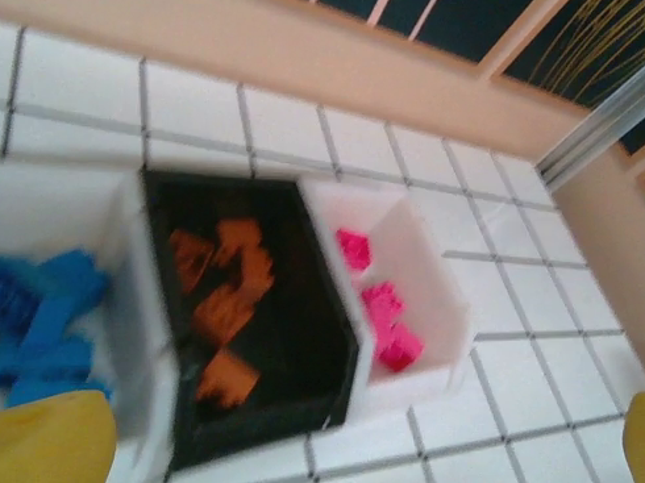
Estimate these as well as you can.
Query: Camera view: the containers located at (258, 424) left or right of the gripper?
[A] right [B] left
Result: [B] left
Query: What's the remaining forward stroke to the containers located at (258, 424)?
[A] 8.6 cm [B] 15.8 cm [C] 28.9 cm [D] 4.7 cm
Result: [B] 15.8 cm
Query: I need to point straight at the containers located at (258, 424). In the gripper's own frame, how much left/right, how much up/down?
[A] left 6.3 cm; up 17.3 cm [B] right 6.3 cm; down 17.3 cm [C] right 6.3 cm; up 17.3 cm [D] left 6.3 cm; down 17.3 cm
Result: [D] left 6.3 cm; down 17.3 cm
